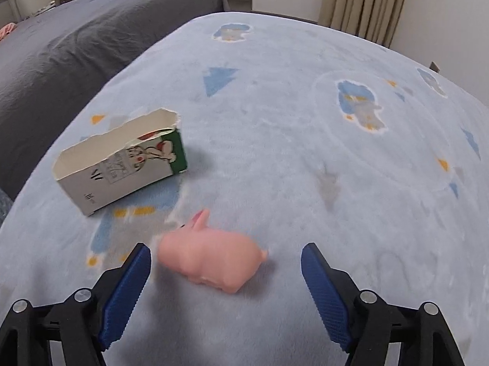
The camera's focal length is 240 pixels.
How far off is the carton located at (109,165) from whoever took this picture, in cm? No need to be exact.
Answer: Depth: 13 centimeters.
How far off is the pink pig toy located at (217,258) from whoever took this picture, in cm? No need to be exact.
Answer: Depth: 10 centimeters.
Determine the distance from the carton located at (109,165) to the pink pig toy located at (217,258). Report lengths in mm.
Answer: Close to 82 millimeters.
